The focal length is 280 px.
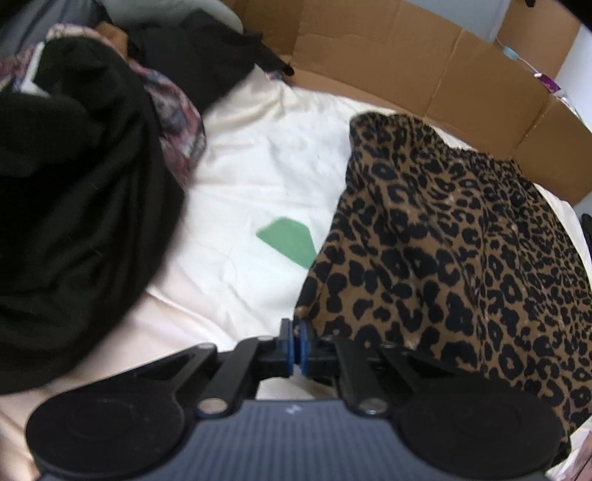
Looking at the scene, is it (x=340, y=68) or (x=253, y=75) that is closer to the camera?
(x=253, y=75)

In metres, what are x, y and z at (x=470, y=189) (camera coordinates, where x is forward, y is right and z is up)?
(0.285, 0.214, 0.081)

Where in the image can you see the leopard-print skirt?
[444,241]

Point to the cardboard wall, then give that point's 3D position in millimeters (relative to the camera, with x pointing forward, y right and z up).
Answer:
(407,67), at (459, 238, 404)

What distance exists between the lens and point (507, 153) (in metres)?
0.452

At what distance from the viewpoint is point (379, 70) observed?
0.495 metres

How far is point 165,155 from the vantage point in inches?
8.62

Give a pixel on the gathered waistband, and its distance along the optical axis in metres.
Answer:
[426, 135], 0.347 metres

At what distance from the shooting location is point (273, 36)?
0.514 metres

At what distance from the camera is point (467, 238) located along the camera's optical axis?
0.813 feet

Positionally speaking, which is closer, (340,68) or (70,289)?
(70,289)

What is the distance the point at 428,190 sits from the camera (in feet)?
0.986

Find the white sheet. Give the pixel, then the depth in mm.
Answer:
[259,167], 287 mm

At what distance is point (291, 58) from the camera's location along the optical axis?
21.53 inches

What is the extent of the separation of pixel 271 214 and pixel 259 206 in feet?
0.048

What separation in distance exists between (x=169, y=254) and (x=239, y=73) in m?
0.264

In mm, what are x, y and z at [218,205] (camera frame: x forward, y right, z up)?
(250, -73, 46)

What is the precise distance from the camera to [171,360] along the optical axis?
8.5cm

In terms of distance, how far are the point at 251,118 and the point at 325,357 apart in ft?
1.014

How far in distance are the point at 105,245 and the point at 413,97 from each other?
24.56 inches
